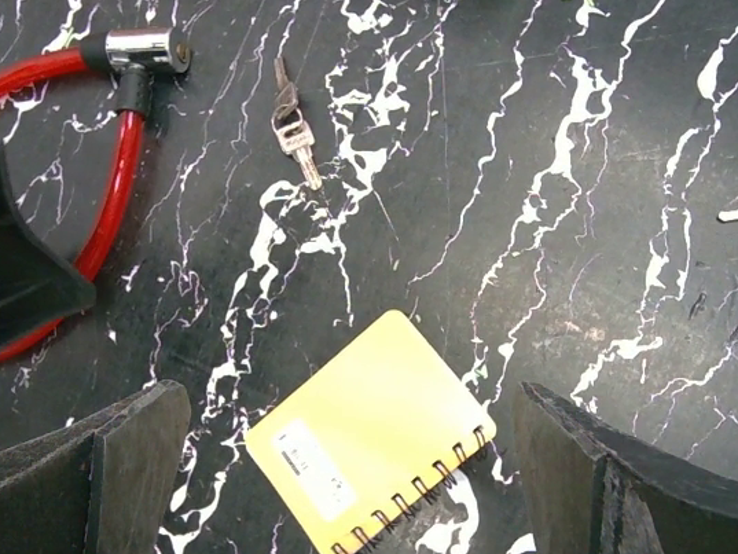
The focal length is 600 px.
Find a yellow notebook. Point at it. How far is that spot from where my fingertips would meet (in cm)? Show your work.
Where the fingertips would meet: at (344, 395), depth ≈ 14.9 cm
Yellow notebook: at (381, 425), depth ≈ 29.0 cm
Ahead = object depth − fingertip depth = 29.0 − 14.9 = 14.1 cm
Right of the fingertips ≈ 1.0 cm
Down from the fingertips ≈ 3.1 cm
Distance = √(ahead² + right² + down²) = √(14.1² + 1.0² + 3.1²) = 14.5 cm
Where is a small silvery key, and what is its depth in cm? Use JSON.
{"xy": [296, 139], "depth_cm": 32.7}
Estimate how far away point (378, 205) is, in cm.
31.5
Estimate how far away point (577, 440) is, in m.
0.10
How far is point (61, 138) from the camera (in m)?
0.36
